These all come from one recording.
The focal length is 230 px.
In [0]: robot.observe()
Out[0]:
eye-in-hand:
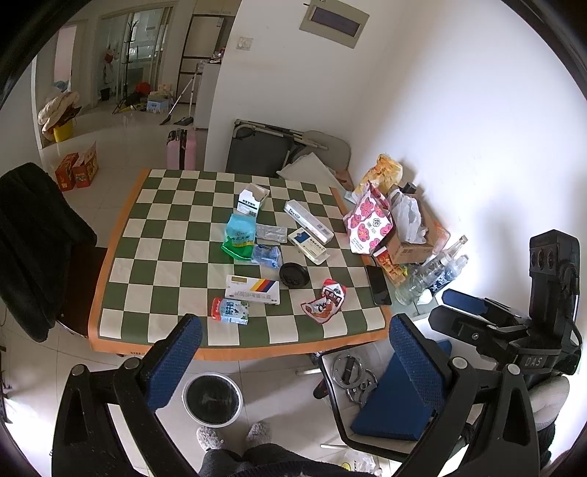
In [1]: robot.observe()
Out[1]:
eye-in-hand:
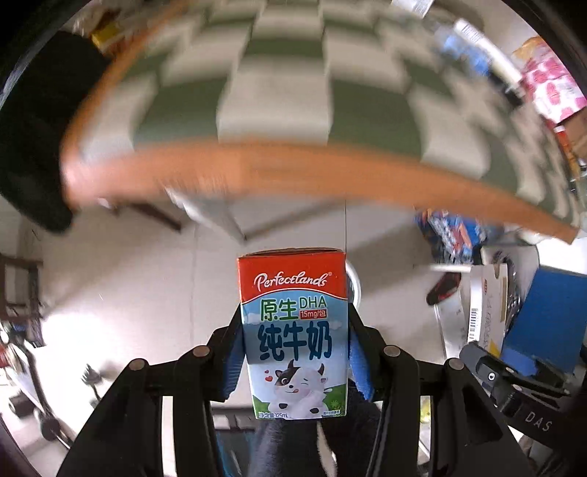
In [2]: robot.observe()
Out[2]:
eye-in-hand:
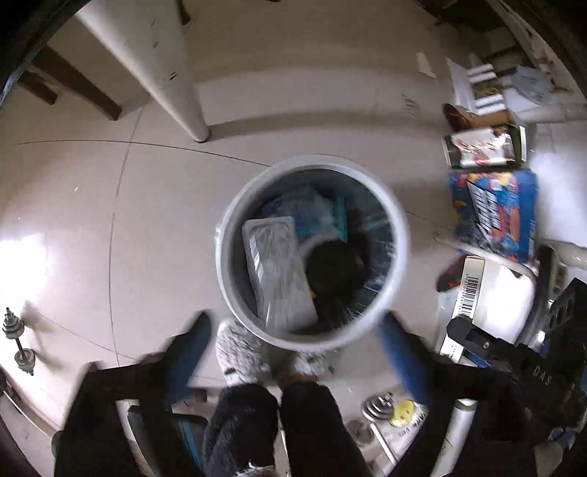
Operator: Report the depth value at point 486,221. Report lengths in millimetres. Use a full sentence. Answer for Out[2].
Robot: The distance between the lens and point 486,221 is 491 millimeters.
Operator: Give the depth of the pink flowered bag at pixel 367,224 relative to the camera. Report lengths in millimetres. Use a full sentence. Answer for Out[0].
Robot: The pink flowered bag at pixel 367,224 lies at roughly 734 millimeters from the camera.
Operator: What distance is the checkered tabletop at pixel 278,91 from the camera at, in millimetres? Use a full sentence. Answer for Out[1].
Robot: Looking through the camera, the checkered tabletop at pixel 278,91 is about 125 millimeters away.
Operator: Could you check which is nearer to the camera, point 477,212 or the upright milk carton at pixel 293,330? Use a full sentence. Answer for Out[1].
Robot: Comparing point 477,212 and the upright milk carton at pixel 293,330, the smaller distance from the camera belongs to the upright milk carton at pixel 293,330.
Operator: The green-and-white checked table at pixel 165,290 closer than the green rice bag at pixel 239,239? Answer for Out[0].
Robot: yep
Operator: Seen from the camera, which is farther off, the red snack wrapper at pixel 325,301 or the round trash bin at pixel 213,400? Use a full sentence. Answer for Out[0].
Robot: Out of the red snack wrapper at pixel 325,301 and the round trash bin at pixel 213,400, the one further from the camera is the round trash bin.
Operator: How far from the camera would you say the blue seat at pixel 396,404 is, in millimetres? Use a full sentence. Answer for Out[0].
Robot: The depth of the blue seat at pixel 396,404 is 605 millimeters.
